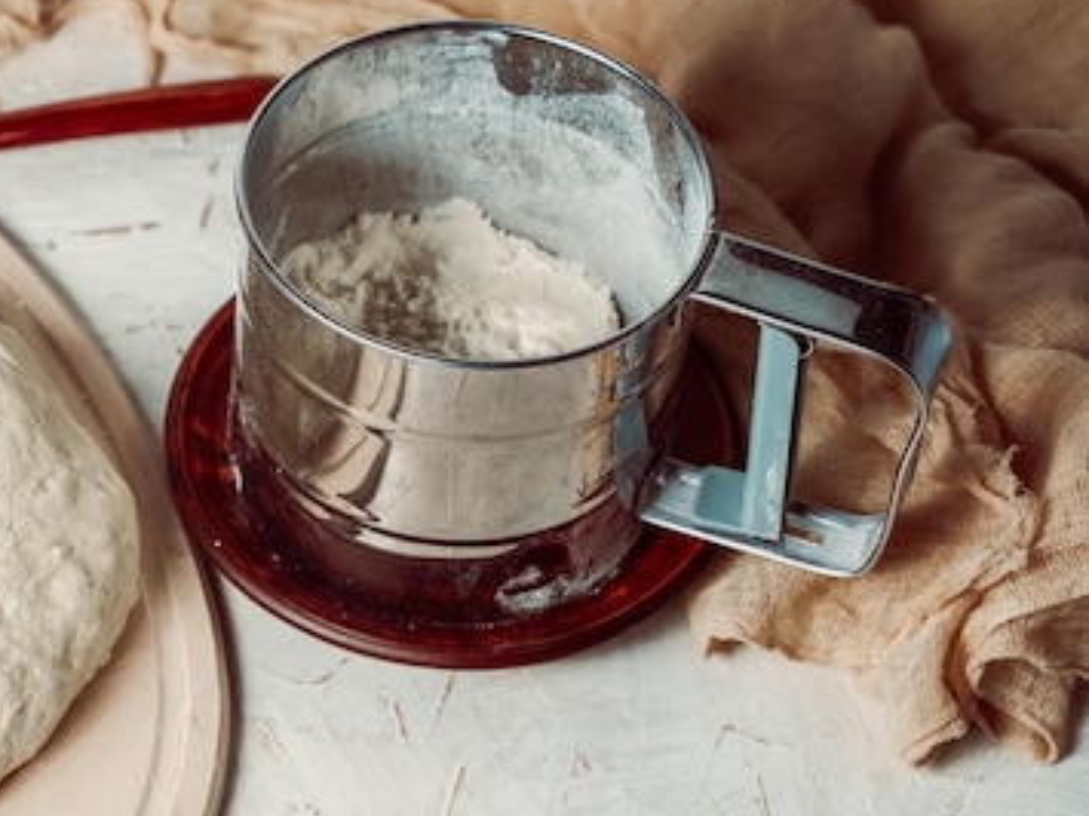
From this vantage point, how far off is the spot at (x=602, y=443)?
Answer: 0.699 m
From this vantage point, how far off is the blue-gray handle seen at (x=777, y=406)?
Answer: 0.708 m
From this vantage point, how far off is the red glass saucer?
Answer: 0.734 m
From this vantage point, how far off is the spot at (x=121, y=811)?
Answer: 0.710 m
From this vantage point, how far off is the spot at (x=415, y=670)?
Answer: 0.747 m
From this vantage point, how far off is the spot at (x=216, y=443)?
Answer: 0.766 m
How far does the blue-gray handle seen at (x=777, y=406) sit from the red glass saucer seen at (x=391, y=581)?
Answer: 0.093 m
